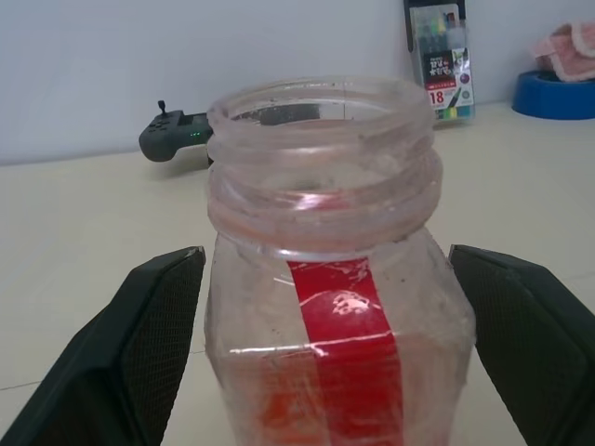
**Please estimate how far pixel (154, 275) lies from pixel (438, 19). (Unit: mm) Leave out the unit.**
535

**Camera-to-pixel (154, 275) range in mm? Leave out the unit.**
74

**How much distance lies between pixel (191, 272) and pixel (432, 80), point to point in mm? Leave out the unit.**
479

**Pixel (438, 19) — depth in mm? Leave out the unit.**
475

**Depth estimate for pixel (440, 36), please. (Unit: mm) Leave out the unit.**
474

